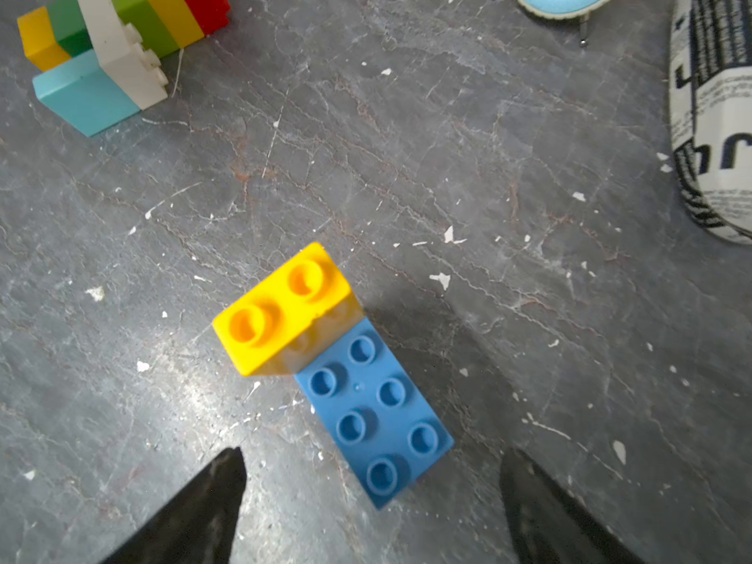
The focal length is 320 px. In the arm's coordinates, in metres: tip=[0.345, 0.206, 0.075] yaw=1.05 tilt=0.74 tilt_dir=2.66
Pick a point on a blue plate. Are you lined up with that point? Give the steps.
Blue plate: pixel (376, 414)
Where the gripper would land if lowered straight down: (378, 460)
Error right in the image ~ 0.000 m
Error up in the image ~ 0.013 m
Image right, in the arm's axes = (cos(yaw), sin(yaw)) = (cos(1.05), sin(1.05)) = (0.498, 0.867)
Image up, in the arm's axes = (-sin(yaw), cos(yaw)) = (-0.867, 0.498)
Move = error right * image right + error up * image up = 0.000 * (0.498, 0.867) + 0.013 * (-0.867, 0.498) = (-0.011, 0.006) m
New position = tip + move = (0.345, 0.206) + (-0.011, 0.006) = (0.334, 0.212) m
Distance to move = sqrt((-0.011)**2 + 0.006**2) = 0.013 m
Lined up (within 0.02 m)? 0.013 < 0.02, so yes
